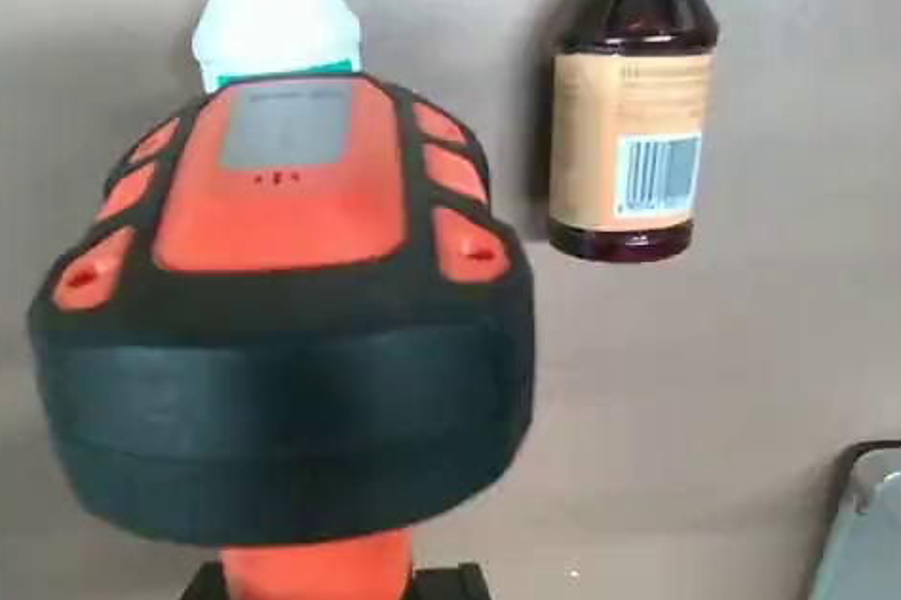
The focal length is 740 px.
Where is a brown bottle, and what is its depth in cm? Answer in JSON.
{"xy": [633, 57], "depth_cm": 19.1}
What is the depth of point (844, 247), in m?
0.262
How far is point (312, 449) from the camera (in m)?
0.074
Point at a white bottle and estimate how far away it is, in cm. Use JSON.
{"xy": [274, 18], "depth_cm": 18.2}
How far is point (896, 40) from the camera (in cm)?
22.9
